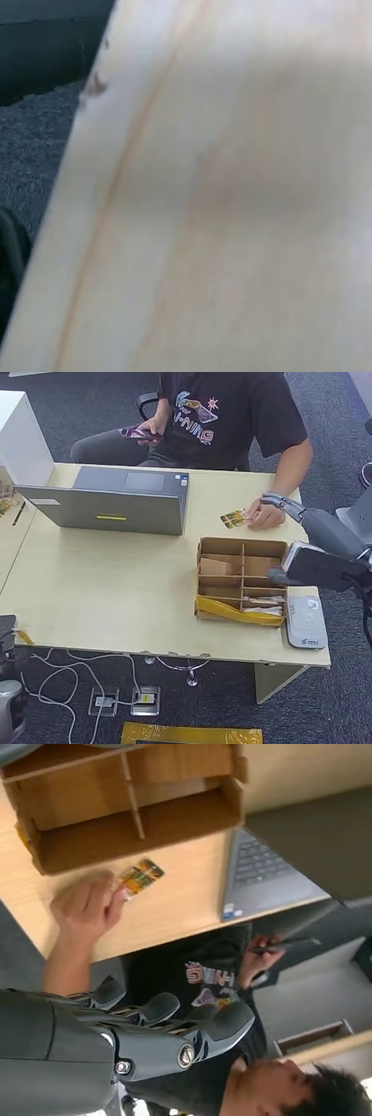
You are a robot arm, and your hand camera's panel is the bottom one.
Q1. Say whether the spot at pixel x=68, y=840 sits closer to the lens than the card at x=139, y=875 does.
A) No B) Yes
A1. B) Yes

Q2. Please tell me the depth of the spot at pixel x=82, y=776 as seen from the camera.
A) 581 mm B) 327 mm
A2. B) 327 mm

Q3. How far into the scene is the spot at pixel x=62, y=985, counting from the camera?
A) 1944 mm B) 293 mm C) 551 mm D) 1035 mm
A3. C) 551 mm

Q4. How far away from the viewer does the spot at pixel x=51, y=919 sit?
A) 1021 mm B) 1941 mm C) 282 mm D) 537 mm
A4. D) 537 mm

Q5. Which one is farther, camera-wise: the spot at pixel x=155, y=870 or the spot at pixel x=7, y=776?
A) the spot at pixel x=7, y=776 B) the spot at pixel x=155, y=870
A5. B) the spot at pixel x=155, y=870

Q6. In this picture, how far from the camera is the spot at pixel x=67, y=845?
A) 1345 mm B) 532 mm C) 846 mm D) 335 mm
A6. D) 335 mm

